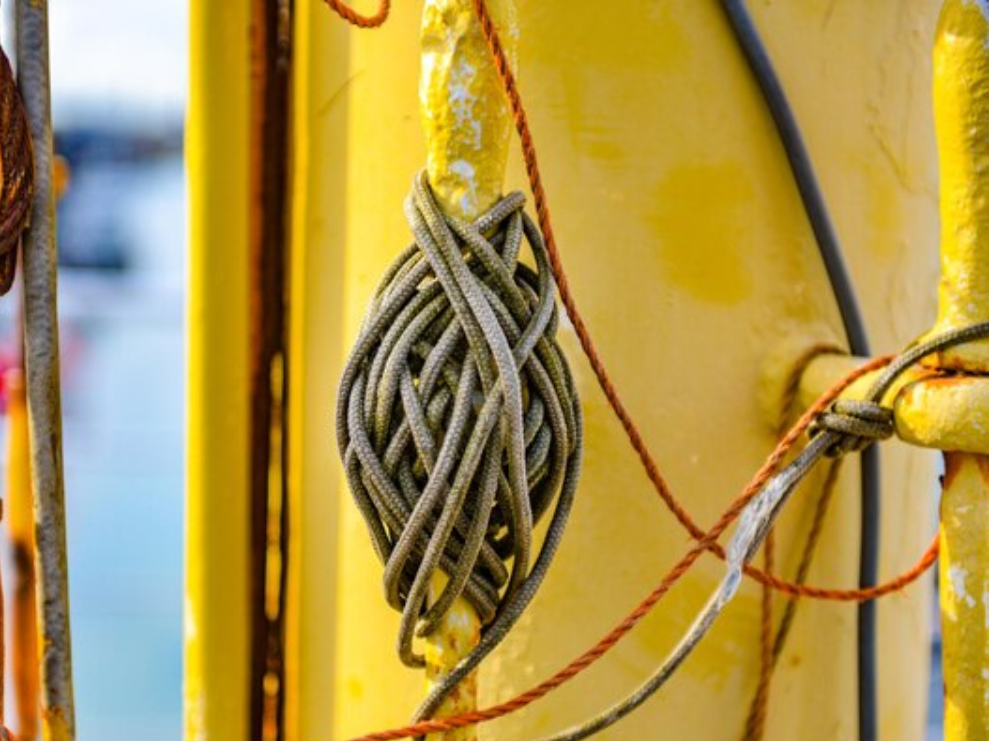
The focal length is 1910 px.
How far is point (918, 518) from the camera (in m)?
1.61
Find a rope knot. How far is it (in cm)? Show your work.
Position in the image: (458, 413)
Endpoints: (421, 665), (425, 177)
Apparent size = √((425 − 421)² + (665 − 177)²) = 488 px
Physical size ≈ 29.0 cm
Depth = focal length × physical size ÷ apparent size = 1910 × 29.0 ÷ 488 = 113.5 cm
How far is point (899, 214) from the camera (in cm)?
154.0
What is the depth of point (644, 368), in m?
1.43
